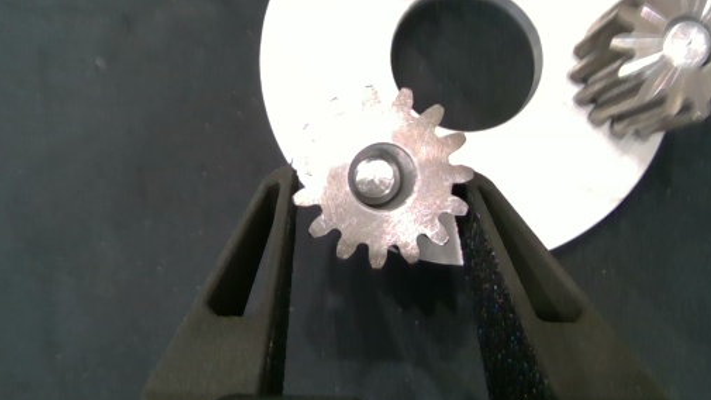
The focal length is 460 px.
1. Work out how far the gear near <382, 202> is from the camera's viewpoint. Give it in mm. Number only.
111
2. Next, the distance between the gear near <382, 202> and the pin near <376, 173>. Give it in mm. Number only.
7
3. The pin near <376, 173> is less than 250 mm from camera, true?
yes
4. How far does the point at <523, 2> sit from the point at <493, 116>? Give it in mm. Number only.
41
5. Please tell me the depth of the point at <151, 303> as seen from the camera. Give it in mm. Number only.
159
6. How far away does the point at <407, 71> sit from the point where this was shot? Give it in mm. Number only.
169
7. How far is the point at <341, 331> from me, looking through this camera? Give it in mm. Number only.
161
